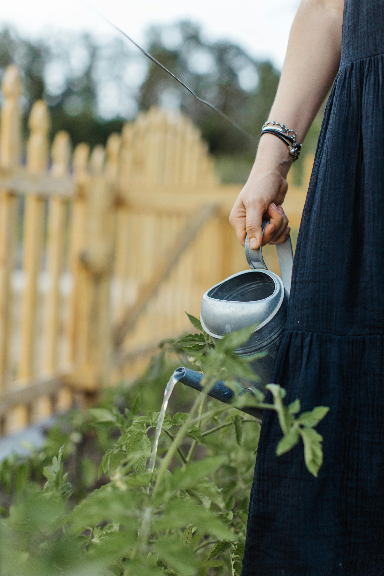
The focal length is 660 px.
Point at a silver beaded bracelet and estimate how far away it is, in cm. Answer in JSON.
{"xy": [283, 136], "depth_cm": 104.9}
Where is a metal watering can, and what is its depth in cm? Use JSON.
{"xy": [248, 310], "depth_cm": 89.7}
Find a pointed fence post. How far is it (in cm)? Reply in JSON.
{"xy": [32, 234], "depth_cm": 223.6}
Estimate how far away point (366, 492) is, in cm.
85.6
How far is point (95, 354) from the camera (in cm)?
254.1
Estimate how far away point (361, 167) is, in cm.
92.9
